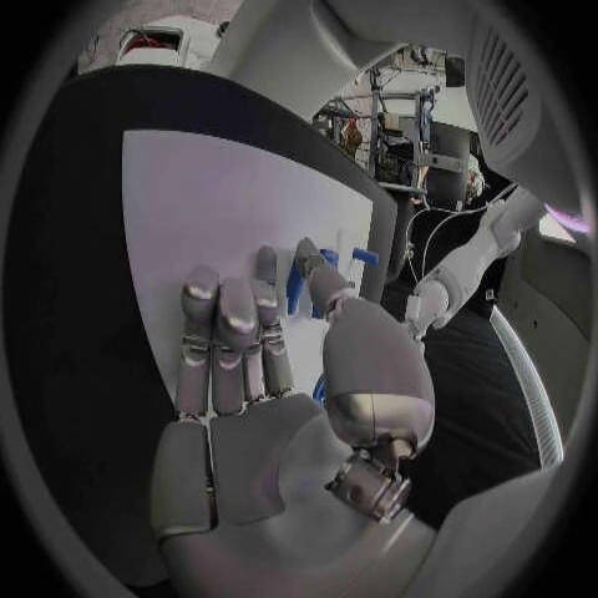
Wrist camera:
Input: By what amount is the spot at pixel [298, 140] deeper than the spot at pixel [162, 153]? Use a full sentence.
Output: The front-to-back separation from the spot at pixel [162, 153] back to the spot at pixel [298, 140] is 7.1 centimeters.
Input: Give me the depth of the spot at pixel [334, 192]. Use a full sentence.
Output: The depth at the spot at pixel [334, 192] is 19.3 centimeters.
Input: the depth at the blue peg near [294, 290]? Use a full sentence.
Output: The distance between the lens and the blue peg near [294, 290] is 16.2 centimeters.
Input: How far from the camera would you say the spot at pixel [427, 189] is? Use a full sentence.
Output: The distance between the lens and the spot at pixel [427, 189] is 90.4 centimeters.
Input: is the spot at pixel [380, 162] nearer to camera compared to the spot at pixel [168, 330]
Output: Nope.
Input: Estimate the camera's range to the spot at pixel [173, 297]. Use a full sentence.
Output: The distance from the camera to the spot at pixel [173, 297] is 8.9 centimeters.
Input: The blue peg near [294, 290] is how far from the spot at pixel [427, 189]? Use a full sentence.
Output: The straight-line distance between the spot at pixel [427, 189] and the blue peg near [294, 290] is 139.3 centimeters.
